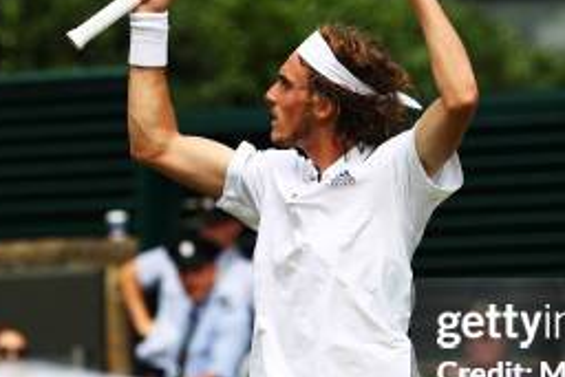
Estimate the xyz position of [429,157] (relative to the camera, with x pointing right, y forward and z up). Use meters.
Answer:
(0.32, 11.22, 0.07)

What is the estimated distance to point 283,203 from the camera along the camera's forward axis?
11424mm

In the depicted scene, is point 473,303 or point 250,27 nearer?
point 473,303

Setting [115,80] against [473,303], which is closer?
[473,303]

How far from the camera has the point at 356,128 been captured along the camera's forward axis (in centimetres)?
1163

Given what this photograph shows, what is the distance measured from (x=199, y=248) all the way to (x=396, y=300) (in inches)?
469

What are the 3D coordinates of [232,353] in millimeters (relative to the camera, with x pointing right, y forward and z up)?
(-211, 21552, -704)

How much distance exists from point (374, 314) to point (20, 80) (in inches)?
582

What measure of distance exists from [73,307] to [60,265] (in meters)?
0.57

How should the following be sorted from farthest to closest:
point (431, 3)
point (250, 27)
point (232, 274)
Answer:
point (250, 27) → point (232, 274) → point (431, 3)

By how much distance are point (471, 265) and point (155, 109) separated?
11.6m

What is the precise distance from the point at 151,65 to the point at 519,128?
37.4ft

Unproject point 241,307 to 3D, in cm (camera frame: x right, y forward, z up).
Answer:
(-17, 2165, -51)

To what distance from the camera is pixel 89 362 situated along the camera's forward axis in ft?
79.9

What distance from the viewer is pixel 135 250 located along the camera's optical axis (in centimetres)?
2476

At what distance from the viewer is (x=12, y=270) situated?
83.7 feet

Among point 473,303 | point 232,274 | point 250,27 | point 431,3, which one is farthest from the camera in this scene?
point 250,27

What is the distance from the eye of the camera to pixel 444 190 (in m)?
11.3

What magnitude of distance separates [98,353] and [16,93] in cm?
205

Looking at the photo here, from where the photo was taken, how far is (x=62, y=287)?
24718 mm

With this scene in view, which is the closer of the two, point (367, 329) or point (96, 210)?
point (367, 329)

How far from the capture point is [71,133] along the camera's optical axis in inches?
1010

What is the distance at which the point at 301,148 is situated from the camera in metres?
11.7
